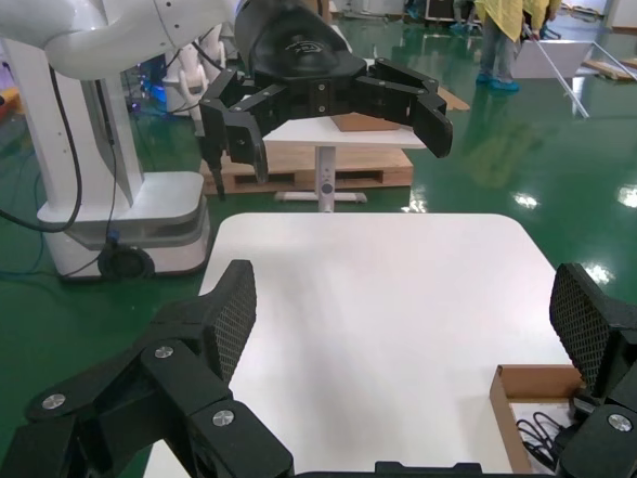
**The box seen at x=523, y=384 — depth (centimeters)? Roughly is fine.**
Around 52 centimeters

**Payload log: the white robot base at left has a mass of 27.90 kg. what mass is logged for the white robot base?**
The logged mass is 27.90 kg.

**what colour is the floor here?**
Glossy green

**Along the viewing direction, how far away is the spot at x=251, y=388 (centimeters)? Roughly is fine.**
Around 58 centimeters

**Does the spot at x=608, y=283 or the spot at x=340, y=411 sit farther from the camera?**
The spot at x=608, y=283

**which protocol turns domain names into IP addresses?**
DNS

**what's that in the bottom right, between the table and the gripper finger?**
It's an open brown cardboard box with a black cable inside.

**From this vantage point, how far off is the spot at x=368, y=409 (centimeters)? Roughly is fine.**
Around 54 centimeters

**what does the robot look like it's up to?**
It seems to be holding its open gripper over a white table, possibly about to handle the items in the open box.

